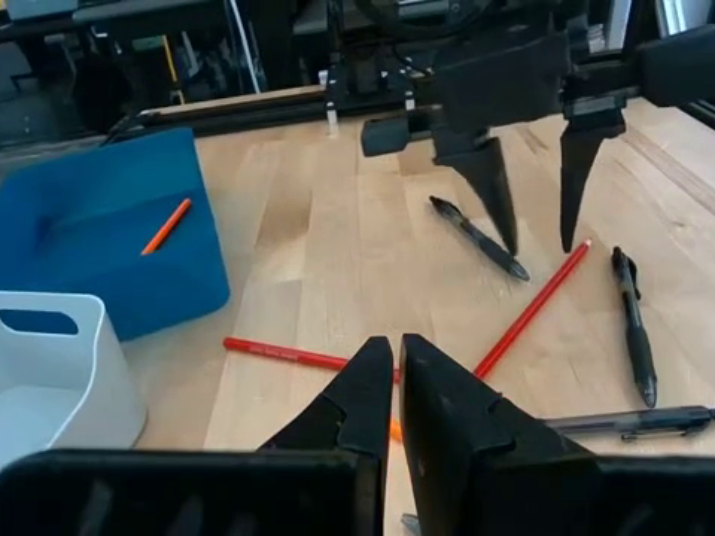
From the viewpoint of this photo, the surface at 416,448 is 8.5 cm away.
The surface at 408,384 lies at roughly 8.9 cm from the camera.
Between the surface at 529,419 and the surface at 714,359, the one that lies farther from the camera is the surface at 714,359.
